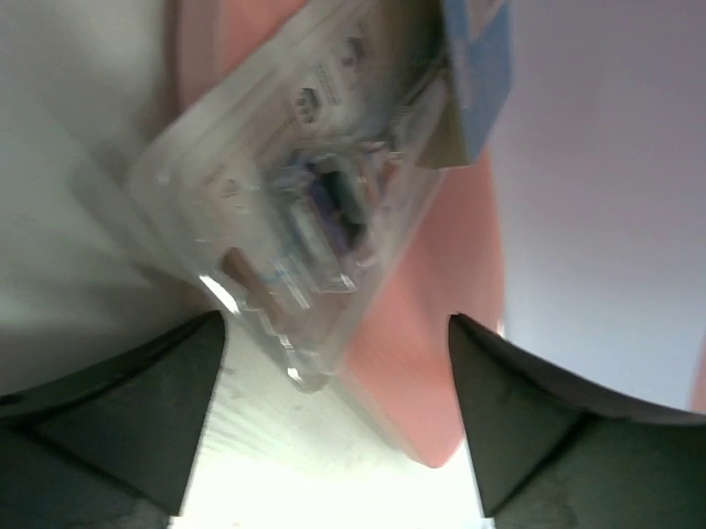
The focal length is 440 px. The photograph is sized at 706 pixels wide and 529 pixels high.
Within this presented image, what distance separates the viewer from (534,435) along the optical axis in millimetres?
78

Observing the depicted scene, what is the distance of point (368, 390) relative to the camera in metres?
0.203

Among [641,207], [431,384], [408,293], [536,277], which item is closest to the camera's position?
[408,293]

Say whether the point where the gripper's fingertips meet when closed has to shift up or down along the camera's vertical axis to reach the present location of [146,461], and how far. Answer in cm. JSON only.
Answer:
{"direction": "down", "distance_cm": 2.5}

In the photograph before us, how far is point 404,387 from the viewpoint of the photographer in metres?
0.240

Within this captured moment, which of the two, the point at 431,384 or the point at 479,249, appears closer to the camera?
the point at 431,384

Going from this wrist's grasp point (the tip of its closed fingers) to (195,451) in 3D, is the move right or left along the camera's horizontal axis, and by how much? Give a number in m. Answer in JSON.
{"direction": "left", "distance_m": 0.040}

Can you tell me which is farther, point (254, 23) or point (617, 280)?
point (617, 280)

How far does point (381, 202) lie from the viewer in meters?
0.157

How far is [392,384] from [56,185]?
0.173 m

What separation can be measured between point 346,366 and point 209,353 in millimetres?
65

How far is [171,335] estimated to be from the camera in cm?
11.7

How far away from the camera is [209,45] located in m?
0.104

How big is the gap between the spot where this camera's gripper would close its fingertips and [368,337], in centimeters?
4.8

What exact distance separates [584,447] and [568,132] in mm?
319

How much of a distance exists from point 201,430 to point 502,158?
331 millimetres

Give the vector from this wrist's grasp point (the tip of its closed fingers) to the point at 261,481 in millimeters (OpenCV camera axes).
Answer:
(-35, 78, 45)

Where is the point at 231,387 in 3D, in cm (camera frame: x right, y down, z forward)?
(-4.6, 4.5, 16.6)

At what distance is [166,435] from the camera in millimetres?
104

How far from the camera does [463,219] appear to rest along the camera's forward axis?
10.87 inches

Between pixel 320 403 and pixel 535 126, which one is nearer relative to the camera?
pixel 320 403

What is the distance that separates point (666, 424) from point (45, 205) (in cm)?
12.5

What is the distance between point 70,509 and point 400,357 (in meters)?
0.174

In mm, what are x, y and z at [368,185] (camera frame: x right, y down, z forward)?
(6, -28, 142)

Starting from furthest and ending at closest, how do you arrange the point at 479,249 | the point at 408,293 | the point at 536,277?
the point at 536,277
the point at 479,249
the point at 408,293

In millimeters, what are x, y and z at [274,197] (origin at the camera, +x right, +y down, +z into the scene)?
(-22, -21, 126)

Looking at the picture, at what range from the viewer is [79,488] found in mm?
72
